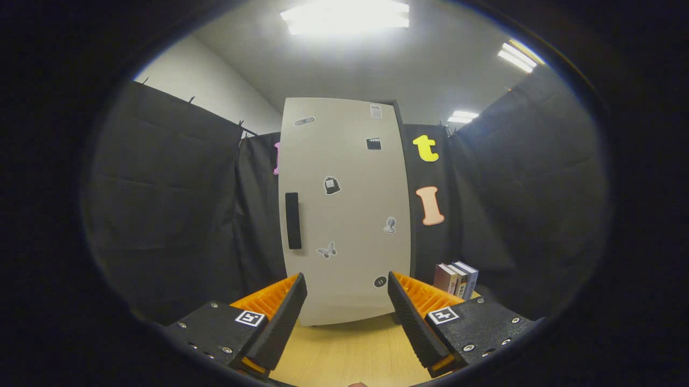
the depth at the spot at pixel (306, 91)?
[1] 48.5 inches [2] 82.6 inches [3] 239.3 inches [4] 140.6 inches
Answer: 2
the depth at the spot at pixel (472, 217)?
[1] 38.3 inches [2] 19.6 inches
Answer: 1
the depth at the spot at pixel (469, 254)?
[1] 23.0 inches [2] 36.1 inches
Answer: 2
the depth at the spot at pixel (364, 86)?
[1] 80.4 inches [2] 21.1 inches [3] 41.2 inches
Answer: 1
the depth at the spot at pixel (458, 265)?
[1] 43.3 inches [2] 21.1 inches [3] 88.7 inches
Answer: 2
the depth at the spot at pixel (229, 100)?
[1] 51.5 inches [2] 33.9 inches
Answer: 1
